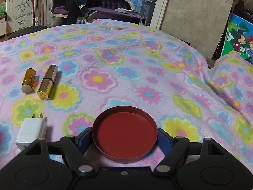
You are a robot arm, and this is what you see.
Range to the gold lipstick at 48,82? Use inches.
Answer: 7.4 inches
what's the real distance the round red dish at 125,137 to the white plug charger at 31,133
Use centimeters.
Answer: 10.6 centimeters
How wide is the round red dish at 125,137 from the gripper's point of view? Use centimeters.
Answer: 6.7 centimeters
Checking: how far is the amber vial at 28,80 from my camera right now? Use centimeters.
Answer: 18.5 centimeters
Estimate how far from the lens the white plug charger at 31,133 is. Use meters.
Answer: 0.118 meters
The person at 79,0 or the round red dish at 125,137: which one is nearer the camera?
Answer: the round red dish
